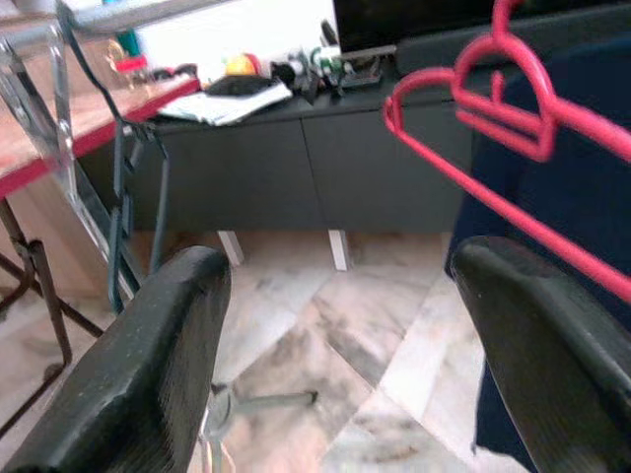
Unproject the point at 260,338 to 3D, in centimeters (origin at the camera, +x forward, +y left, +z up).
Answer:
(113.1, 16.6, -29.0)

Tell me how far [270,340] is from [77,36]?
0.924 m

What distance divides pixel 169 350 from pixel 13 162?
1.684 ft

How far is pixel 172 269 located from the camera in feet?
0.263

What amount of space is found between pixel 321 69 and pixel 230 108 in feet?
1.131

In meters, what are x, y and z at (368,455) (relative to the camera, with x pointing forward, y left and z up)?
(0.816, -0.100, -0.450)

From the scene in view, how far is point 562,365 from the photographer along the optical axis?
0.207 feet

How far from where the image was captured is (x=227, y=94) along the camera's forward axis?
1052mm

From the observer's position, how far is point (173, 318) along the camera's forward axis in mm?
65

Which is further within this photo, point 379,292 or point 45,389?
point 379,292

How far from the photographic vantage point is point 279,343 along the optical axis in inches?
43.43

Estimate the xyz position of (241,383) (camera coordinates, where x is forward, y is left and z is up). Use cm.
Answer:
(101.7, 19.9, -37.6)

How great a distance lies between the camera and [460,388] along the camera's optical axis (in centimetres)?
89.0

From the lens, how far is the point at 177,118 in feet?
3.529

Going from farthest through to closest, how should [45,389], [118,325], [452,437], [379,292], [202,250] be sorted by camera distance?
1. [379,292]
2. [45,389]
3. [452,437]
4. [202,250]
5. [118,325]

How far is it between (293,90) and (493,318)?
1.067 m

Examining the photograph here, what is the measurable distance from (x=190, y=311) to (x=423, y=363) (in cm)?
97.8

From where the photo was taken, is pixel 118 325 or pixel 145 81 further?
pixel 145 81

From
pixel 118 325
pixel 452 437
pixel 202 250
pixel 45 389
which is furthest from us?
pixel 45 389

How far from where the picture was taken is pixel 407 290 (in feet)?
3.854

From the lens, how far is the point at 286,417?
0.920m

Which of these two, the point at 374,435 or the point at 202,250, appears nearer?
the point at 202,250

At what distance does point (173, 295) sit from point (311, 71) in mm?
1231
